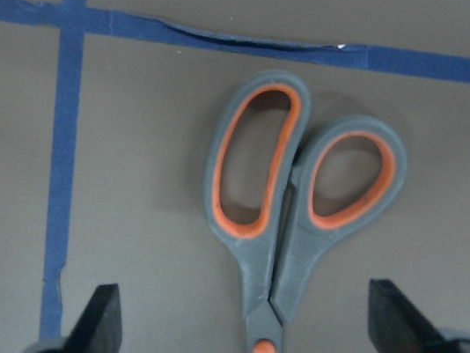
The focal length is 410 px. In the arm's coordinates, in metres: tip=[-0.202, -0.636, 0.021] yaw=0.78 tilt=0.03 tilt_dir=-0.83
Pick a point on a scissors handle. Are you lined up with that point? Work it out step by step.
Scissors handle: at (251, 242)
Spot straight below the gripper: (239, 275)
Offset right in the image ≈ 0.005 m
Offset up in the image ≈ 0.015 m
Image right, in the arm's axes = (cos(yaw), sin(yaw)) = (cos(0.78), sin(0.78)) = (0.711, 0.703)
Image up, in the arm's axes = (-sin(yaw), cos(yaw)) = (-0.703, 0.711)
Move = offset right × image right + offset up × image up = 0.005 × (0.711, 0.703) + 0.015 × (-0.703, 0.711) = (-0.007, 0.014) m
Goal = tip + move = (-0.202, -0.636) + (-0.007, 0.014) = (-0.209, -0.622) m
Distance to move = √((-0.007)² + 0.014²) = 0.016 m
Lined up (within 0.02 m)? 0.016 < 0.02, so yes
